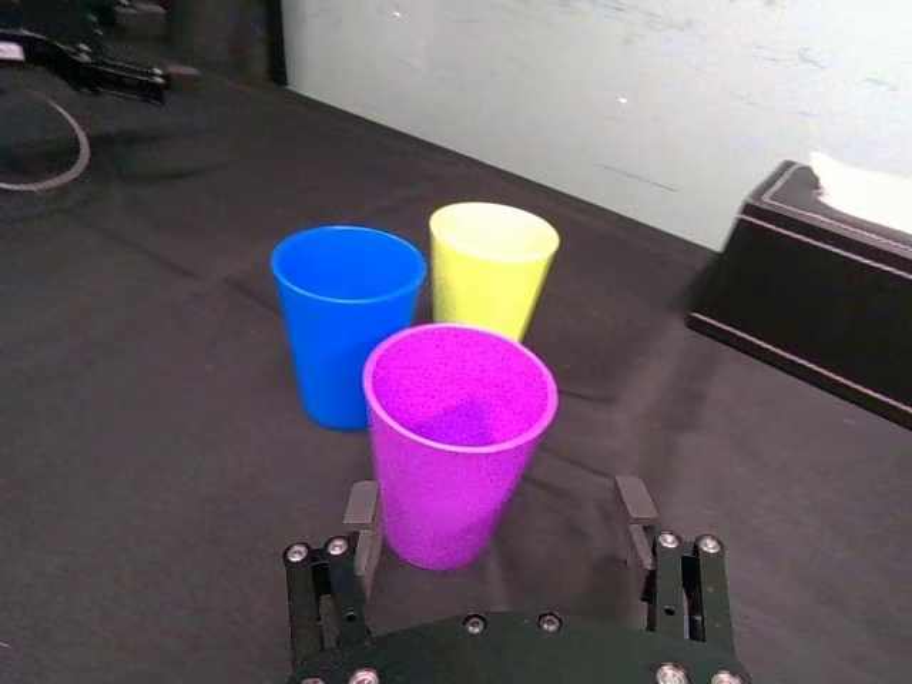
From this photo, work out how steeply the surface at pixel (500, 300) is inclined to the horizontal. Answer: approximately 84 degrees
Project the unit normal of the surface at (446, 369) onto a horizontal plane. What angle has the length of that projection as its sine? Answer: approximately 84 degrees
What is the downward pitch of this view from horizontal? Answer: approximately 37 degrees
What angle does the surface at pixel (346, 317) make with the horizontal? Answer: approximately 84 degrees
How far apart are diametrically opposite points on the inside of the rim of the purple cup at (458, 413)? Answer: approximately 6.2 cm
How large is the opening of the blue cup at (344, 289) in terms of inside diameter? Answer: approximately 6.1 cm
